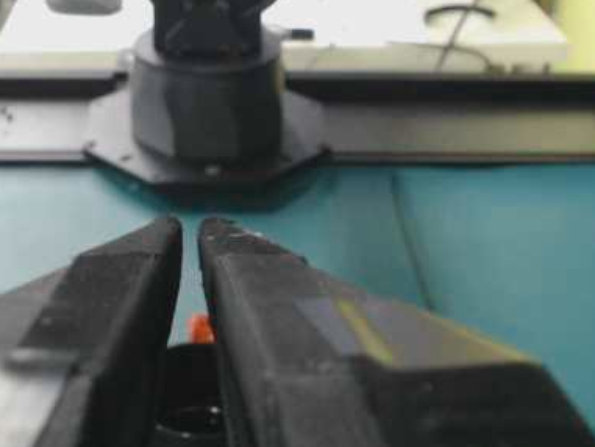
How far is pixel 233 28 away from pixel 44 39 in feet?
1.79

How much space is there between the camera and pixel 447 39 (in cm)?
117.0

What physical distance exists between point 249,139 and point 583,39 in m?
1.34

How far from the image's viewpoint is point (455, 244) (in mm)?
716

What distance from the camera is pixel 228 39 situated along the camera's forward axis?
673 mm

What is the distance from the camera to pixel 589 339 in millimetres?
617

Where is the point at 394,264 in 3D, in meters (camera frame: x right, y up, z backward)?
(0.067, -0.029, -0.686)

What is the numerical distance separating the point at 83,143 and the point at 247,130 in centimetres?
15.5

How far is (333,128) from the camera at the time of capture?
883 millimetres

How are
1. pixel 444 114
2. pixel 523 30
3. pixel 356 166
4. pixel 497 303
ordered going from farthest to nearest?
pixel 523 30 → pixel 444 114 → pixel 356 166 → pixel 497 303

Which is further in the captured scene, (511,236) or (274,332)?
(511,236)

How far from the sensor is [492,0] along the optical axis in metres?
1.33

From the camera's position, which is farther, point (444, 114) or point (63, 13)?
point (63, 13)

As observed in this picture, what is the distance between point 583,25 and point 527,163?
3.793 ft

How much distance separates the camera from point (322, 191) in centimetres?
77.9

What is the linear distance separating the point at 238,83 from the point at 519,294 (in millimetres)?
243

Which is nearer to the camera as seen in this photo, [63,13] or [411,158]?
[411,158]

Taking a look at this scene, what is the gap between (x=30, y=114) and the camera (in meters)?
0.90

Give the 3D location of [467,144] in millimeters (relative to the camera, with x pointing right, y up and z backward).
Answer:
(148, 69, -864)

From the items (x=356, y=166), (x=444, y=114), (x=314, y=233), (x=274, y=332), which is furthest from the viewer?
(x=444, y=114)

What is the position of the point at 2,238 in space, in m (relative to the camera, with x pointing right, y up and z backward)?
(-0.215, -0.011, -0.702)

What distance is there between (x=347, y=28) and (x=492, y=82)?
285 millimetres

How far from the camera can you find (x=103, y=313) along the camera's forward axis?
79 millimetres
